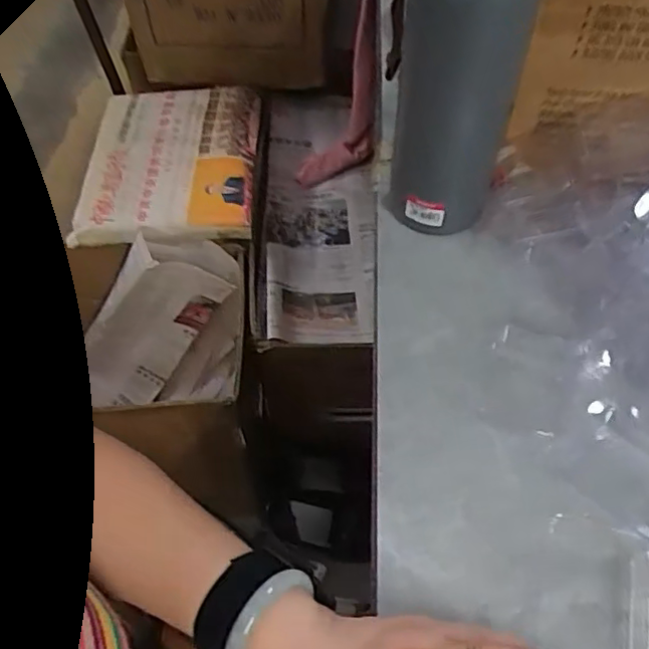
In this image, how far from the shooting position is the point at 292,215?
3.424 feet

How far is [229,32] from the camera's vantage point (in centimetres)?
102.1

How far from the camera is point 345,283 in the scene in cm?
95.2

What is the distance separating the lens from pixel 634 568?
37.0 cm

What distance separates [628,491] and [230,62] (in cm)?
94.4

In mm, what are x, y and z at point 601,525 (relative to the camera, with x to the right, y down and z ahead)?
(171, 124, 382)

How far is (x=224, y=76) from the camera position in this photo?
1.100 metres

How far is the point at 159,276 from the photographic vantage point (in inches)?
36.98

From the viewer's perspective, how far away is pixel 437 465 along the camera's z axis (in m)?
0.414

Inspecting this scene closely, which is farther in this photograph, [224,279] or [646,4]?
[224,279]

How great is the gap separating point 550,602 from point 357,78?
839mm

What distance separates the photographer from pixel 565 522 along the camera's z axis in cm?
38.2

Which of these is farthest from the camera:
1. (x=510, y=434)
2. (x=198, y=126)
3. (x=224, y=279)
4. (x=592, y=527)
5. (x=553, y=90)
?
(x=198, y=126)

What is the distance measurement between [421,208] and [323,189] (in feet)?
1.947

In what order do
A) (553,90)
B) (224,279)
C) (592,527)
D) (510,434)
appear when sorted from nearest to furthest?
(592,527), (510,434), (553,90), (224,279)

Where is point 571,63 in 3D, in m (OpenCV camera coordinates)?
(0.187, -0.198, 0.469)

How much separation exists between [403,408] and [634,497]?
0.515 ft

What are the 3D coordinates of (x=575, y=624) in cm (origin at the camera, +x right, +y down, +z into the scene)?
(14.4, 17.3, 35.6)

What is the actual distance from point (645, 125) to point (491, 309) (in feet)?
0.648

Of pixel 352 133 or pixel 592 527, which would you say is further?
pixel 352 133

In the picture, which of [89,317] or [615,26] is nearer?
[615,26]

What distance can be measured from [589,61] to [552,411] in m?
0.265

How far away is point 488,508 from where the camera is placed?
0.393 meters
